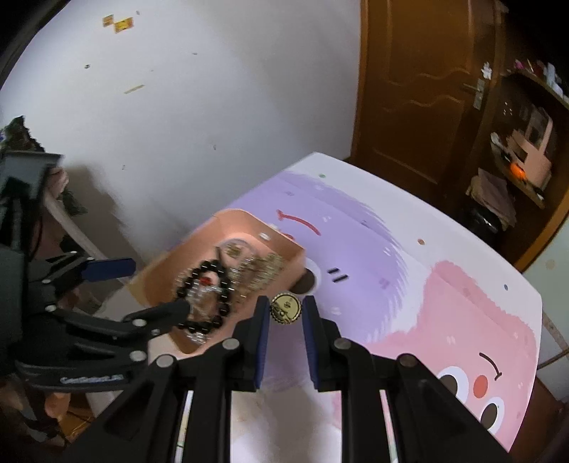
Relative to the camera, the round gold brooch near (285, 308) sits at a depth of 13 centimeters.
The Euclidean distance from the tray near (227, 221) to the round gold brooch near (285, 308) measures 20 centimeters.
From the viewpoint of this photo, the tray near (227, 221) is 30 centimeters away.
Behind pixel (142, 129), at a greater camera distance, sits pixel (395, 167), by 85 centimeters.
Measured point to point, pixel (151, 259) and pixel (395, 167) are 163 centimeters apart.
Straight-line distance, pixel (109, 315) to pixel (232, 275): 22 centimeters.
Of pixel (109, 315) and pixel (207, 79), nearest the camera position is pixel (109, 315).
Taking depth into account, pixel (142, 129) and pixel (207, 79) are 29 centimeters apart.
